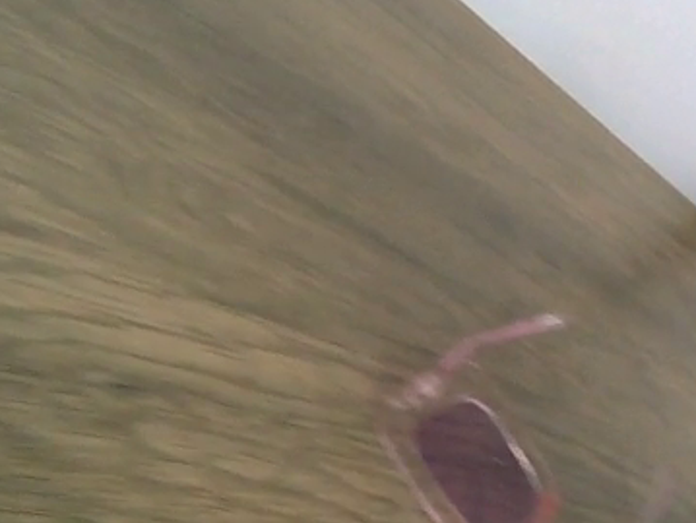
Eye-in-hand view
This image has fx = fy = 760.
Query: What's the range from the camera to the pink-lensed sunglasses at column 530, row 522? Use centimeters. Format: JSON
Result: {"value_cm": 29.8}
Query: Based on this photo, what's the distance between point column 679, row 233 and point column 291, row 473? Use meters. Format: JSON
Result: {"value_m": 0.591}
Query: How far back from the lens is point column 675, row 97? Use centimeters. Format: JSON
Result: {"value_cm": 72.4}
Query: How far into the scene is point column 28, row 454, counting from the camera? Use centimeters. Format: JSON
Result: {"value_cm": 17.9}
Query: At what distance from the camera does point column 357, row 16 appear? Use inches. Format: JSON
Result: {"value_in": 17.3}
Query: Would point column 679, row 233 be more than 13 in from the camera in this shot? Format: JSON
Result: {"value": true}
